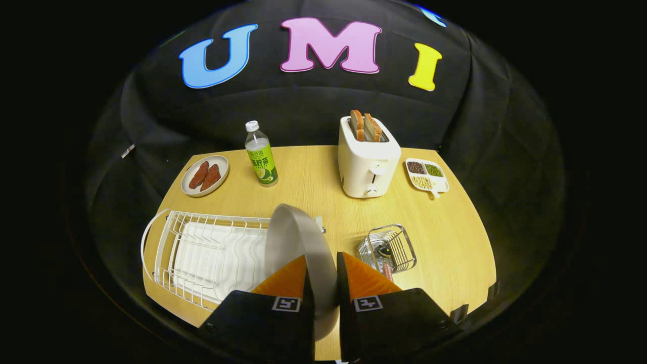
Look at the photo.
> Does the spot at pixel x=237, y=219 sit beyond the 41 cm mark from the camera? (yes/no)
No.
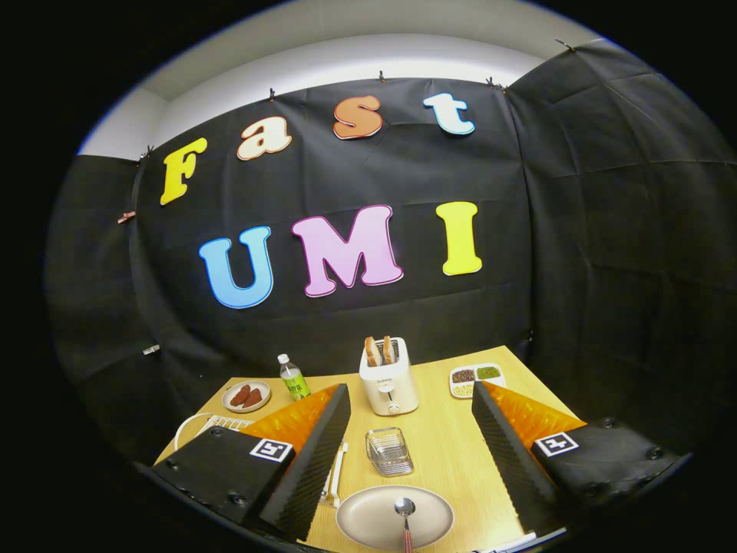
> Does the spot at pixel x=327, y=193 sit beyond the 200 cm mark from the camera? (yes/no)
No.
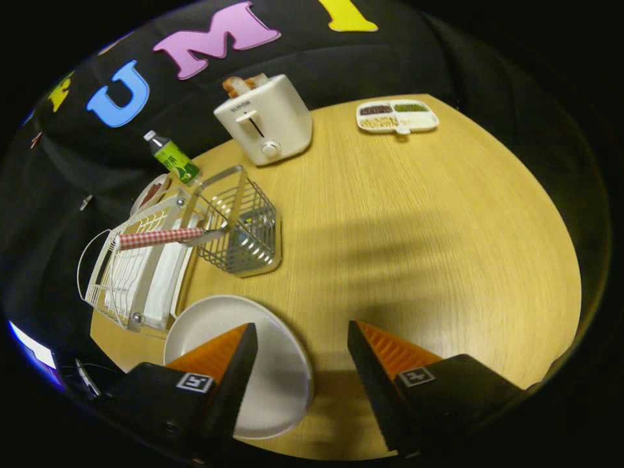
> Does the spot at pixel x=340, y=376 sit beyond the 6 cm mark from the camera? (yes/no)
Yes.
